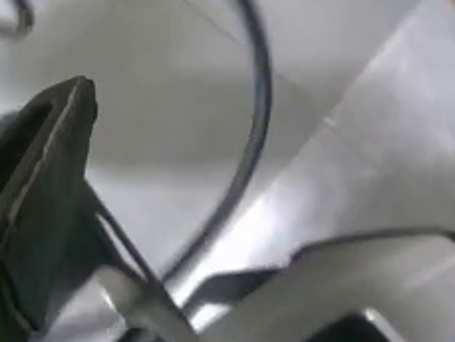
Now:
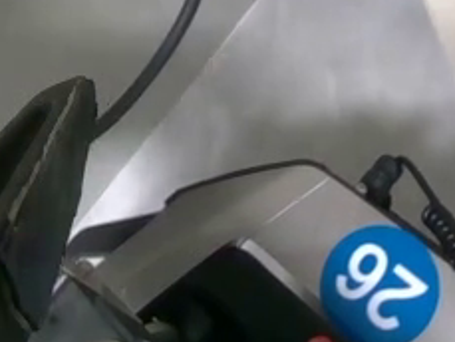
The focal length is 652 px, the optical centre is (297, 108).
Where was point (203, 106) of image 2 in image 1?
[319, 161]
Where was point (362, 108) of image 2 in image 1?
out of view
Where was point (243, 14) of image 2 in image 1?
[362, 68]
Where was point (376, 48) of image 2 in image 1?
out of view
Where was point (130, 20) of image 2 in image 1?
[245, 81]
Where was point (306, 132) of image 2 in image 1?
[424, 197]
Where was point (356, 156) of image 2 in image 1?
out of view
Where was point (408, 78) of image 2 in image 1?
out of view
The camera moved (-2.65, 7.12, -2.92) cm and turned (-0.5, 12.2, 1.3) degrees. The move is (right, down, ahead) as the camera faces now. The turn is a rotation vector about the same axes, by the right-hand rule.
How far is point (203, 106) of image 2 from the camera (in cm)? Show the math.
Same point in image 1: (319, 161)
Lens distortion: small
Without the rotation = (319, 161) rotated by (0.5, -12.2, -1.3) degrees = (180, 157)
Parallax in y = 157 - 106 = 51 px
Pixels from centre = 157 - 108 = 49 px
Depth = (focal length × move down - pixels from centre × move ahead) / parallax = (652 × 7.12 - 49 × (-2.92)) / 51 = (4642.24 - (-143.08)) / 51 = 4785.32 / 51 = 93.8 cm
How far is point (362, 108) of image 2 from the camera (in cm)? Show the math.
Same point in image 1: out of view, so can't triangulate
Depth by eye ≈ 83.1 cm
